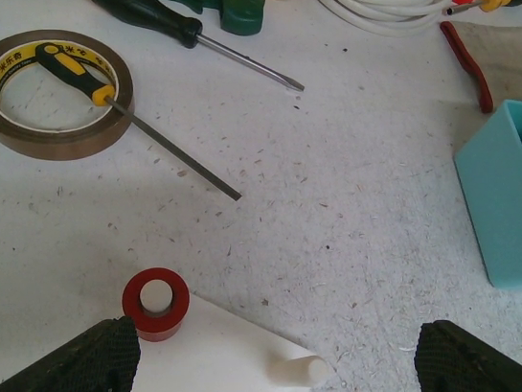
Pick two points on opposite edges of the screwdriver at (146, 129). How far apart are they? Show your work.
Physical span ≈ 17.8 cm
Edge pixels: (37, 45), (237, 199)
Span in pixels = √((237 - 37)² + (199 - 45)²) = 252 px
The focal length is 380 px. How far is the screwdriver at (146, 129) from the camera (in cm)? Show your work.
Distance = focal length × physical span / span in pixels = 380 × 17.8 / 252 = 26.8 cm
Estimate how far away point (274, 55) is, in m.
0.349
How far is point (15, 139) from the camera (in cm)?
23.1
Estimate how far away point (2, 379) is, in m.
0.193
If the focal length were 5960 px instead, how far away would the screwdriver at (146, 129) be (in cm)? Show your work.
Distance = focal length × physical span / span in pixels = 5960 × 17.8 / 252 = 421.0 cm
